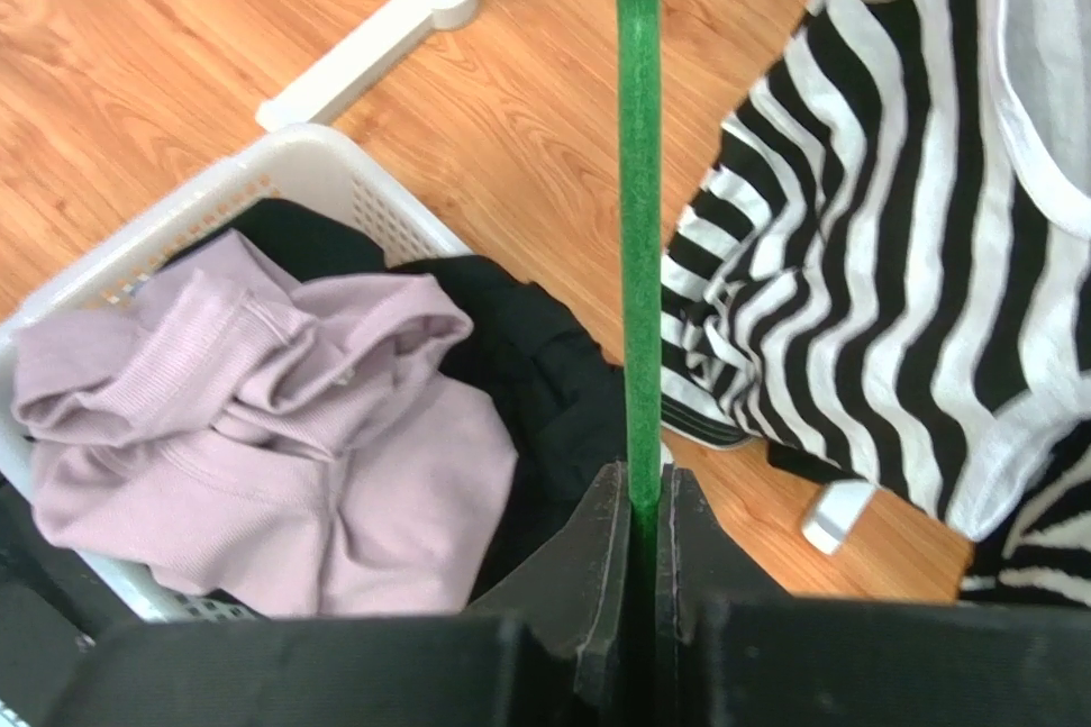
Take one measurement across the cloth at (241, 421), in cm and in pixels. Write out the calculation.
Real size ≈ 26.0 cm
Endpoints: (17, 369), (509, 484)
Apparent size = √((509 − 17)² + (484 − 369)²) = 505 px
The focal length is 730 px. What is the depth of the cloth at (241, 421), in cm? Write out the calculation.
Depth = focal length × real size ÷ apparent size = 730 × 26.0 ÷ 505 = 37.6 cm
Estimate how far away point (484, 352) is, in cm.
45.4
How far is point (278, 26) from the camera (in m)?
0.577
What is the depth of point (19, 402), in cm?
36.4
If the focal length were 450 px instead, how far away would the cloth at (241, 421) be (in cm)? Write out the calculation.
Depth = focal length × real size ÷ apparent size = 450 × 26.0 ÷ 505 = 23.2 cm
